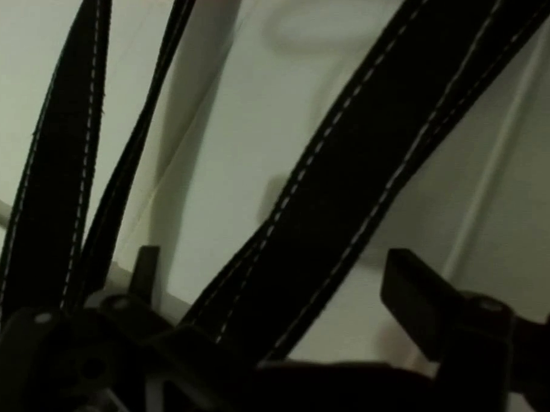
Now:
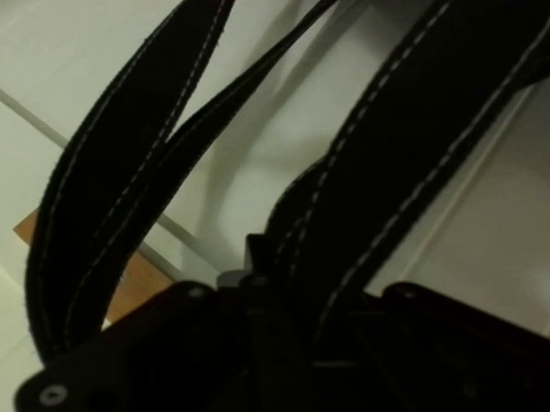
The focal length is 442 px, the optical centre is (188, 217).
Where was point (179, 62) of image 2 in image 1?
moved
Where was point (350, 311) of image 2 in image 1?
on the gripper
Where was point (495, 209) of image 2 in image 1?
hidden
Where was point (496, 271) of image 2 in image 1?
hidden
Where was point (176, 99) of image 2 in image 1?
moved
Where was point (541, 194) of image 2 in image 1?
hidden
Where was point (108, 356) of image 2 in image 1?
on the gripper
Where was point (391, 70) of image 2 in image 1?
on the gripper
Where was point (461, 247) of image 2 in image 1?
hidden
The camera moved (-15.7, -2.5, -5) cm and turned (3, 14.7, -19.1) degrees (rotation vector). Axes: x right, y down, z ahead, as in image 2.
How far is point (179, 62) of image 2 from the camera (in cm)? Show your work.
In image 1: it moved, so can't triangulate
Estimated depth ≈ 15.6 cm
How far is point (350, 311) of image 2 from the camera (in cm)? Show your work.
In image 1: it moves with the camera, so can't triangulate
Estimated depth ≈ 10.6 cm
